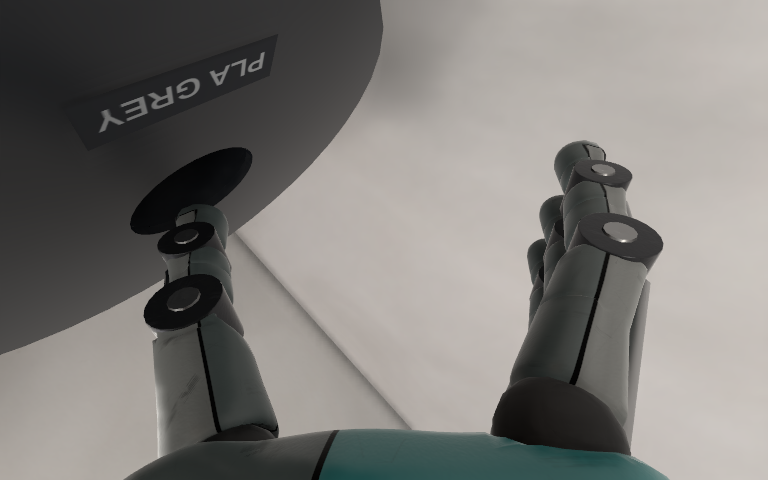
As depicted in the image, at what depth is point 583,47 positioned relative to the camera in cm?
23.3

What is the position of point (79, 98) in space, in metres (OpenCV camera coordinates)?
(-0.059, -0.027, 0.065)

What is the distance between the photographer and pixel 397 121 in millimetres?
368

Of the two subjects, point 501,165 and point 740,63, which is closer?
point 740,63

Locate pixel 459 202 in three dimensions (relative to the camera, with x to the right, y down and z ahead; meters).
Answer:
(0.085, -0.042, 0.381)

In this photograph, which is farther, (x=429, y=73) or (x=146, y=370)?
(x=146, y=370)

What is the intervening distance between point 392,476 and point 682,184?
1.010 feet

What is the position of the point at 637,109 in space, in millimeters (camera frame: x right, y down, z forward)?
(176, -91, 235)

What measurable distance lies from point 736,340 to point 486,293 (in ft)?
0.74

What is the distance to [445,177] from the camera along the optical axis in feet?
1.22

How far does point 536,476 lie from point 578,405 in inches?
0.51

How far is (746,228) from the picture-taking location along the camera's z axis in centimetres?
23.6

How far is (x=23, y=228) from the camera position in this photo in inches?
3.31

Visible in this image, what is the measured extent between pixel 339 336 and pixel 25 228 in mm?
857

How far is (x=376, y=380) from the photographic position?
0.92m

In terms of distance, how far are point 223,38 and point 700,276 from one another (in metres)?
0.36

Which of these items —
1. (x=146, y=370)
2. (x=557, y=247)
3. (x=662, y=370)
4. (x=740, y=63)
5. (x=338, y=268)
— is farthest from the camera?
(x=146, y=370)

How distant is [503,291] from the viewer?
0.42m

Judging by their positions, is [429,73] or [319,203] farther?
[319,203]

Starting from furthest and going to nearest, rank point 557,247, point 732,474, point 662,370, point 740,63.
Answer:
point 732,474
point 662,370
point 740,63
point 557,247

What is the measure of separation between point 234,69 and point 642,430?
0.55 meters

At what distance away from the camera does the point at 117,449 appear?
683mm

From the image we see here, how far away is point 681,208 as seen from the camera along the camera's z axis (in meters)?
0.25
